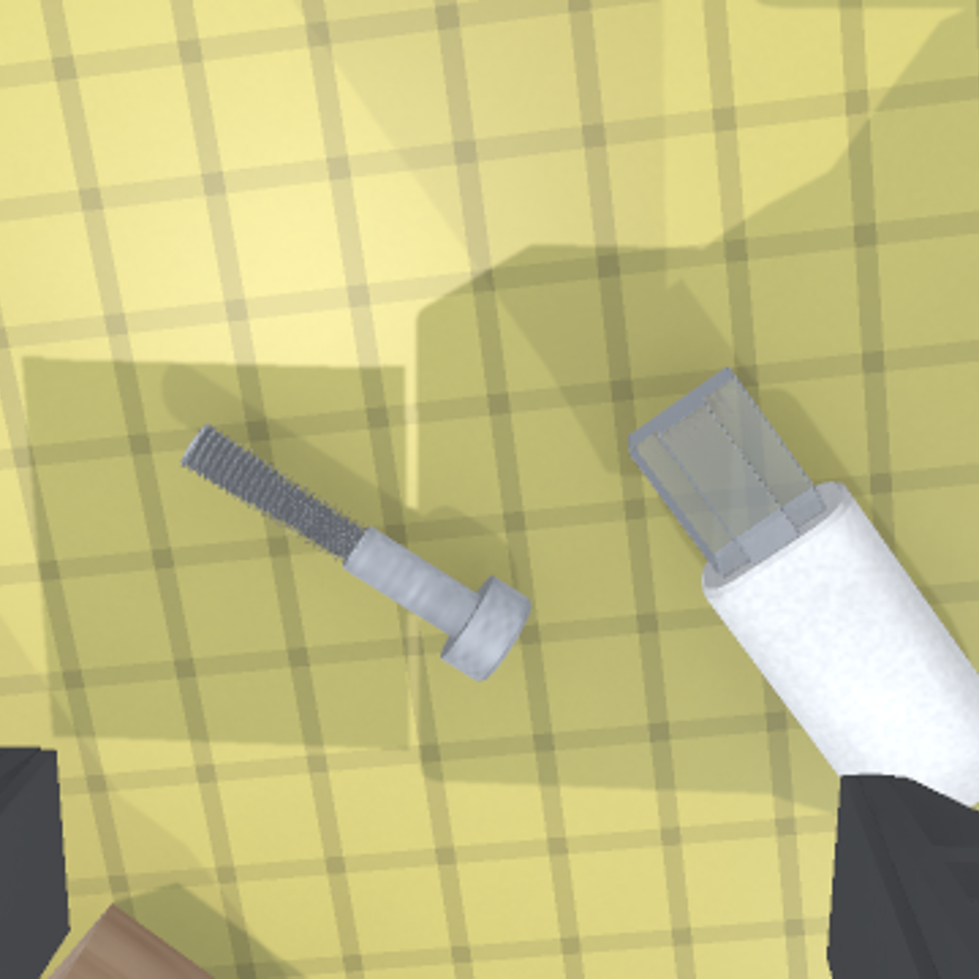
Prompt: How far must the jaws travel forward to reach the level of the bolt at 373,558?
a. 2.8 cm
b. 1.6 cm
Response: a. 2.8 cm

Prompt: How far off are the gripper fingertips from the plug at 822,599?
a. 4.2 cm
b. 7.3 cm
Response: a. 4.2 cm

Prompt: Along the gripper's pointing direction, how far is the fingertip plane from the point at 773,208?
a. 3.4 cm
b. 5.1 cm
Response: a. 3.4 cm

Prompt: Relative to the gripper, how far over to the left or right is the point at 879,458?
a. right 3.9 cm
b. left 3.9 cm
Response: a. right 3.9 cm

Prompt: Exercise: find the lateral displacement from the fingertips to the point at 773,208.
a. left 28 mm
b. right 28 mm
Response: b. right 28 mm

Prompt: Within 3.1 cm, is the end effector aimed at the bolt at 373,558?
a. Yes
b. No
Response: a. Yes

